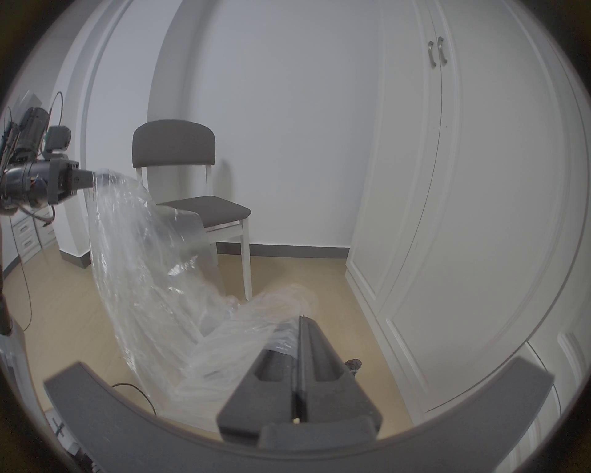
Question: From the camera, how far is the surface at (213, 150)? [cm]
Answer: 66.8 centimetres.

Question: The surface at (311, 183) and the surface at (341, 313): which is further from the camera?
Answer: The surface at (311, 183).

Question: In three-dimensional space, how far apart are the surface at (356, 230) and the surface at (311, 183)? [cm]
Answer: 37.3 centimetres.

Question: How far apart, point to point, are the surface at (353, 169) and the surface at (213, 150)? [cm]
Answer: 78.3 centimetres.

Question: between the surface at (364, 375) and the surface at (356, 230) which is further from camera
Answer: The surface at (356, 230).

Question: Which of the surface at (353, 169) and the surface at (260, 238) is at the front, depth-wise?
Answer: The surface at (353, 169).

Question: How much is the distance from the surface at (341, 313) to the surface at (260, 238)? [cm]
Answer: 66.2 centimetres.

